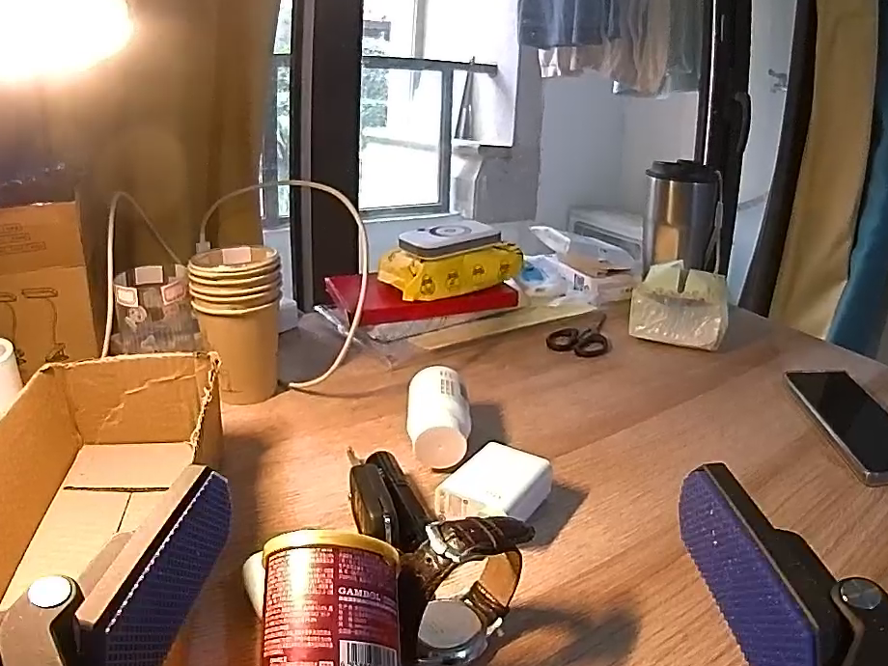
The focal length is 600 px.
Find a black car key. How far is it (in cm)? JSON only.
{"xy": [382, 497], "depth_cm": 29.2}
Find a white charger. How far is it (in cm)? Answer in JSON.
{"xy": [494, 479], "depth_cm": 32.6}
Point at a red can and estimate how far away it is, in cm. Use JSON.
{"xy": [329, 618], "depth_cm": 18.6}
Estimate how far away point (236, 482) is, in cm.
35.3
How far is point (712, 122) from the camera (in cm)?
109.0
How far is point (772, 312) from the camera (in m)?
1.146
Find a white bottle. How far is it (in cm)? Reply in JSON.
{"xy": [436, 414], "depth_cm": 37.2}
